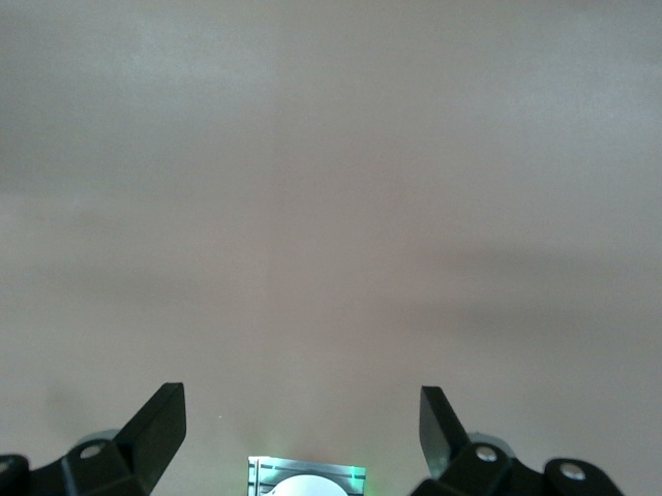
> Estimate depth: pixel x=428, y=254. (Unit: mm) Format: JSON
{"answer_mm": 564}
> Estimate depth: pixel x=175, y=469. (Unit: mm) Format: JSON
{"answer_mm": 691}
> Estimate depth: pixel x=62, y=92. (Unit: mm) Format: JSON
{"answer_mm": 526}
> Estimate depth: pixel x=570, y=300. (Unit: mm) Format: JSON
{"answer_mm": 572}
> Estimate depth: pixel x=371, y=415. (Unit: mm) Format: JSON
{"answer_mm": 641}
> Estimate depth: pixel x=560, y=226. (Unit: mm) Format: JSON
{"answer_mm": 544}
